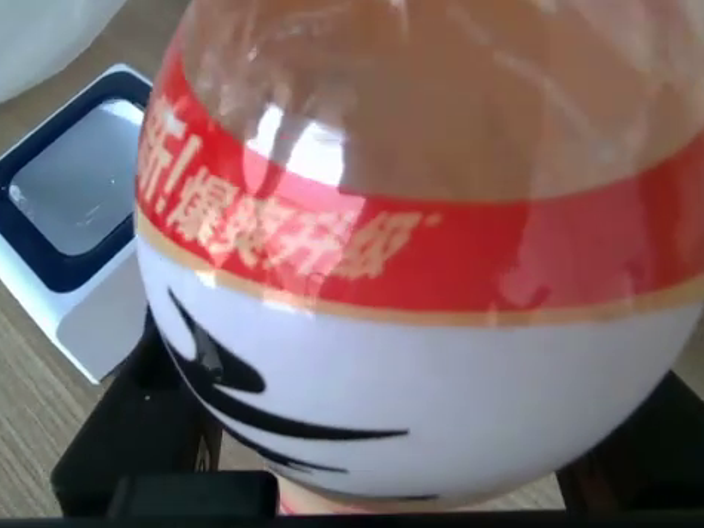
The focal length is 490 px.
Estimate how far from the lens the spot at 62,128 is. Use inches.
9.3 inches
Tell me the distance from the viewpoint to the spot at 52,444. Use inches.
8.6 inches
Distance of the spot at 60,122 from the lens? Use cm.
23.6 centimeters
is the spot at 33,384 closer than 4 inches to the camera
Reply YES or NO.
NO
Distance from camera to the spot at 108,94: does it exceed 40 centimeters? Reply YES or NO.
NO
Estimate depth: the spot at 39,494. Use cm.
20.8 centimeters
